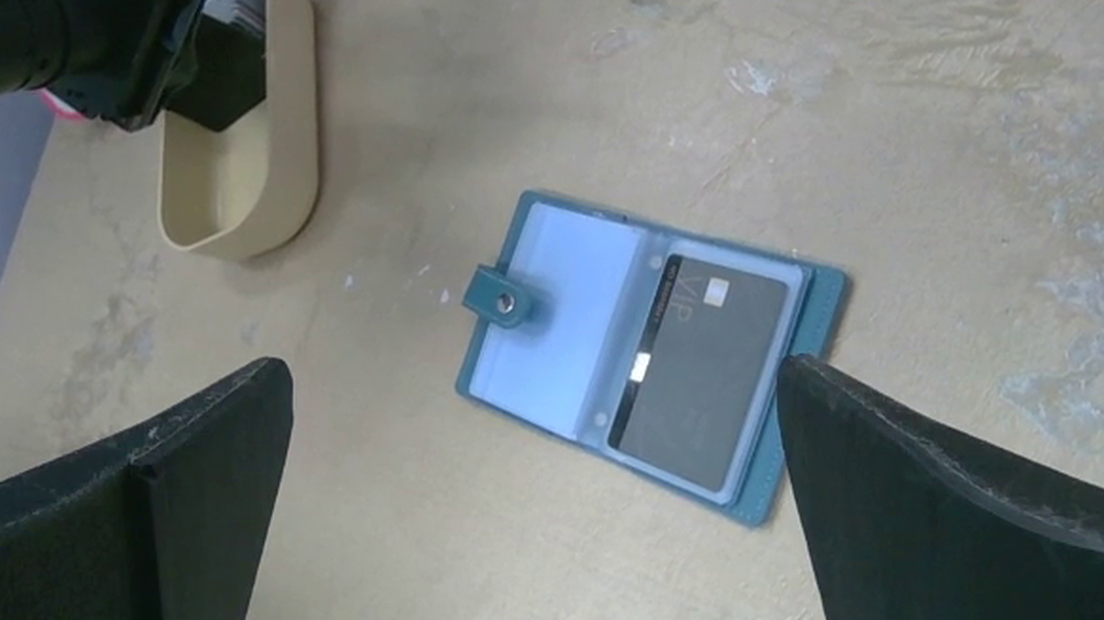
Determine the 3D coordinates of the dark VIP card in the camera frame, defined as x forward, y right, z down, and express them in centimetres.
(32.9, 5.5, 5.5)

